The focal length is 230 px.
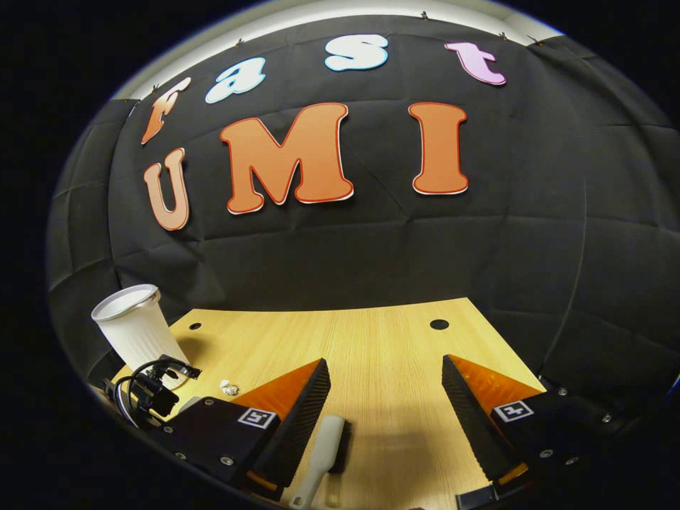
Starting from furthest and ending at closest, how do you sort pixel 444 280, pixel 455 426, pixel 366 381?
pixel 444 280 → pixel 366 381 → pixel 455 426

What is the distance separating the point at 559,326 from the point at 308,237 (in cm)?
97.1

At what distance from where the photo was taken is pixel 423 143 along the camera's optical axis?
486 mm

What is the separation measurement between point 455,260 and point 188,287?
0.93m

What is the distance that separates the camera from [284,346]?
0.53 meters

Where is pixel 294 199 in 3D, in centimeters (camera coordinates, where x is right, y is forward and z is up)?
(-12.0, 55.6, 15.9)

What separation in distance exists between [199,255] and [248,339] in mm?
348

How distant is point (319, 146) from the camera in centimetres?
49.9

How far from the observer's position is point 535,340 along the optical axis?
0.57 m

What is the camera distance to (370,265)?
0.62 meters

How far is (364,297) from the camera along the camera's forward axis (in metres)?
0.66

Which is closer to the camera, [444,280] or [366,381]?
[366,381]

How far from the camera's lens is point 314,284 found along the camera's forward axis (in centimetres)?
65.5

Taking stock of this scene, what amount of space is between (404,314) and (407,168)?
1.515 feet

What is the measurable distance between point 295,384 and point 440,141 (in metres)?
0.63

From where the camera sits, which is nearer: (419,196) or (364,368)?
(364,368)

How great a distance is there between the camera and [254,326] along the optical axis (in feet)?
2.09

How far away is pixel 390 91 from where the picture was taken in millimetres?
441

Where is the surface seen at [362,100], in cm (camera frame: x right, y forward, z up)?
(3.6, 45.6, 45.4)

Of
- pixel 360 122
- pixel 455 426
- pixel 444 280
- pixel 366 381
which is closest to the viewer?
pixel 455 426

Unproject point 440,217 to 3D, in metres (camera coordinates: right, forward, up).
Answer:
(0.264, 0.555, 0.115)

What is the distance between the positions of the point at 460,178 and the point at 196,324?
3.210ft

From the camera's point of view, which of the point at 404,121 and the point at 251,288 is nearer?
the point at 404,121
